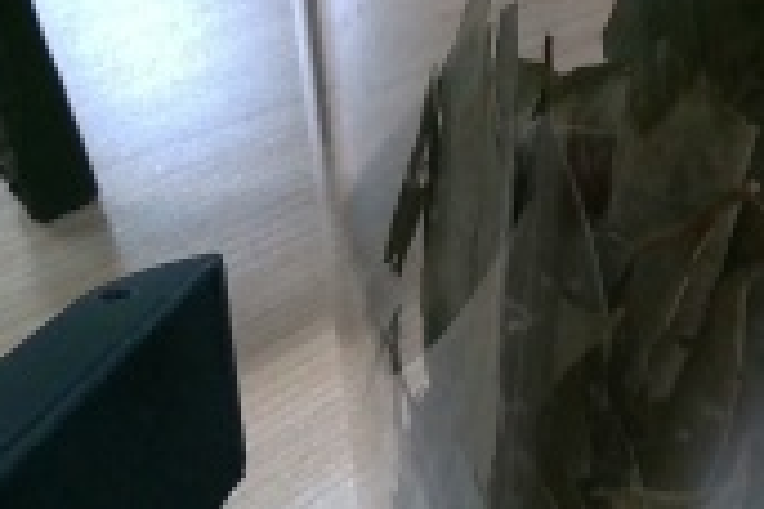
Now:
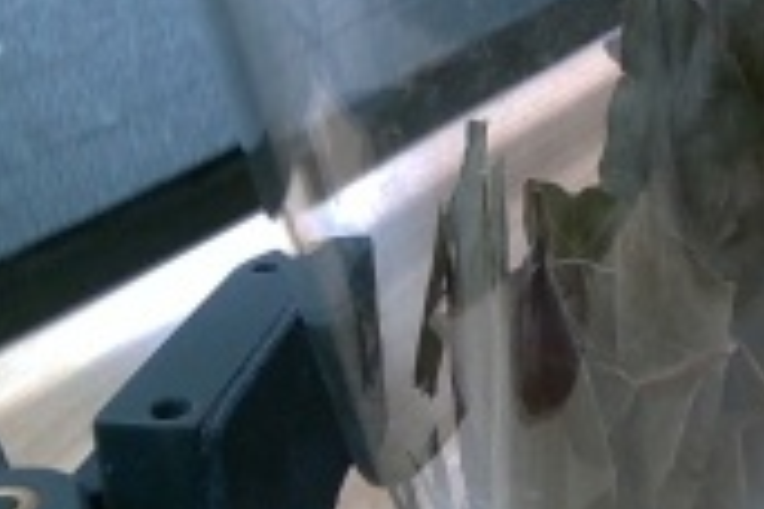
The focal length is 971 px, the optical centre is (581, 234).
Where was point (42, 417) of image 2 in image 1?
out of view
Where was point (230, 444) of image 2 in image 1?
on the gripper
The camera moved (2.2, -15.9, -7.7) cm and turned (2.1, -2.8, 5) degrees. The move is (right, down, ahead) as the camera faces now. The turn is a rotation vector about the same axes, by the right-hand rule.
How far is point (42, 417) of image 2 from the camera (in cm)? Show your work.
Same point in image 1: out of view, so can't triangulate
Depth ≈ 35.9 cm
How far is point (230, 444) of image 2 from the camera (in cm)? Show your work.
Same point in image 1: it moves with the camera, so can't triangulate
Depth ≈ 7.0 cm
